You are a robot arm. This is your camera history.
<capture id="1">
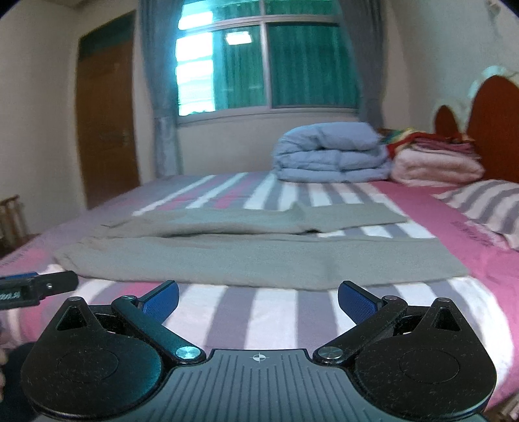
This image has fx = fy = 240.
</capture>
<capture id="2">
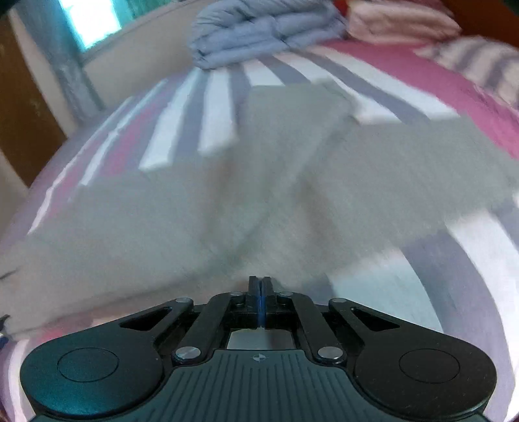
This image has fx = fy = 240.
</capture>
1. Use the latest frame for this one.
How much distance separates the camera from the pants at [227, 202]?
approximately 0.22 m
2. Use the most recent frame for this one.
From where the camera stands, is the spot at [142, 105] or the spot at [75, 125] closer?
the spot at [142, 105]
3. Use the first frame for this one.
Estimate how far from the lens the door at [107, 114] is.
approximately 1.71 m
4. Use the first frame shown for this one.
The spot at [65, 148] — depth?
approximately 1.73 m
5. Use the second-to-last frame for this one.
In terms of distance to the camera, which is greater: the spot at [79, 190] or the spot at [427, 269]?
the spot at [79, 190]
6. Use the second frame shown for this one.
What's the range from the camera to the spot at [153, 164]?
approximately 0.31 m
